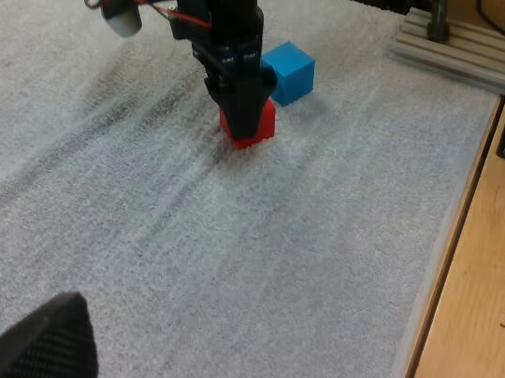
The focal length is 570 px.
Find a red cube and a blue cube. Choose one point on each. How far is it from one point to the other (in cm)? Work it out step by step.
Red cube: pixel (266, 131), depth: about 51.9 cm
Blue cube: pixel (293, 65), depth: about 54.0 cm
Gap in the image plane: about 6.8 cm
Depth gap = 54.0 - 51.9 = 2.1 cm
Distance = sqrt(gap in the image plane^2 + depth gap^2) = sqrt(6.8^2 + 2.1^2) = 7.1 cm
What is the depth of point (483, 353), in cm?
39.4
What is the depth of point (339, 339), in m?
0.398
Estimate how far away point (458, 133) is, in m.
0.535
